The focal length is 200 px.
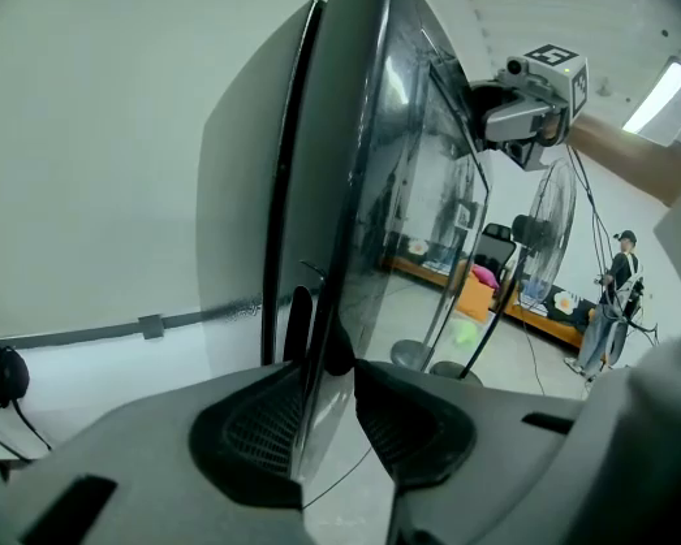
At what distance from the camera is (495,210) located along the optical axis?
7.853 feet

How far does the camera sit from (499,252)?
2.010 meters

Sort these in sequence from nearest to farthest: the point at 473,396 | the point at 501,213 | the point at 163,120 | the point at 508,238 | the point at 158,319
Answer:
the point at 473,396, the point at 163,120, the point at 158,319, the point at 508,238, the point at 501,213

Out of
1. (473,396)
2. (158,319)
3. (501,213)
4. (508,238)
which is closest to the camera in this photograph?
(473,396)

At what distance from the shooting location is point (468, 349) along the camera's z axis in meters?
1.473

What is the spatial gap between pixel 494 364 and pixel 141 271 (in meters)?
2.263

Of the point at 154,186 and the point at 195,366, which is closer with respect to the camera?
the point at 154,186

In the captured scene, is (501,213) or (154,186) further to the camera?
(501,213)

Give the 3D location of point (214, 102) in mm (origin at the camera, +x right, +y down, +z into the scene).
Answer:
(-365, -506, 399)

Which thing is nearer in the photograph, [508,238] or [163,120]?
[163,120]

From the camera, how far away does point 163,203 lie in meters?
0.434

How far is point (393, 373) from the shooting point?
86 millimetres

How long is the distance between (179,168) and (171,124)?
132mm

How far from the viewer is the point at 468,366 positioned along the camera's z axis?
43.26 inches

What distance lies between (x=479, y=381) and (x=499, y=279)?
58.55 inches

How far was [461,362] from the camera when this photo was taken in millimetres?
1315

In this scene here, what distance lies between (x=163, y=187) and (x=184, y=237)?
17.0 cm

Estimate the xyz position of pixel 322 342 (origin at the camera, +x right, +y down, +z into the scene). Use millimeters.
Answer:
(-8, 33, 90)

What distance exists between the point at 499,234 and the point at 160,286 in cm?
297.9

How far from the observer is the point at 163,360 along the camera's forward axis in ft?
1.637

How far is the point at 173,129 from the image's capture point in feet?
1.188

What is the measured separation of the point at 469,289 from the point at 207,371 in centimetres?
198.5

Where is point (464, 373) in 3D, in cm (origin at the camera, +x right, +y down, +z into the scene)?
(81.2, 66.3, 111.2)
